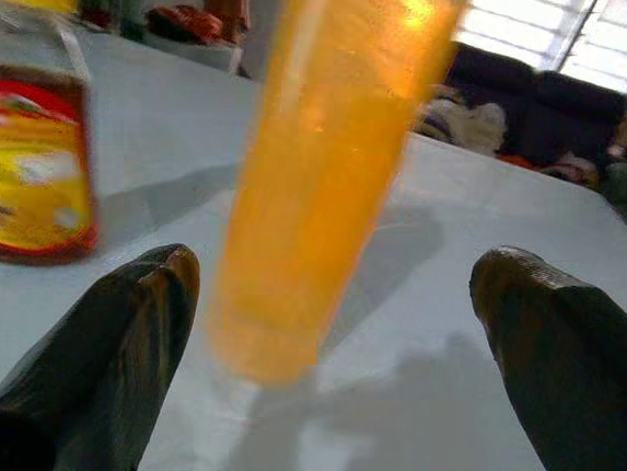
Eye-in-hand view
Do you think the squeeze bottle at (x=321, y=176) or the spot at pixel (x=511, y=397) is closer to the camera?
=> The spot at pixel (x=511, y=397).
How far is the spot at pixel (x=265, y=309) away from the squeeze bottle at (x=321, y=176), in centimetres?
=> 6.0 centimetres.
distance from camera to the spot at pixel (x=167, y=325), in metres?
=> 0.082 metres.
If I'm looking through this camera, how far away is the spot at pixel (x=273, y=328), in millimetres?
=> 180 millimetres.
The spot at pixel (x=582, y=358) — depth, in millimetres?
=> 67 millimetres.
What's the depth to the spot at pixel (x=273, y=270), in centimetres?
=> 16.6 centimetres.
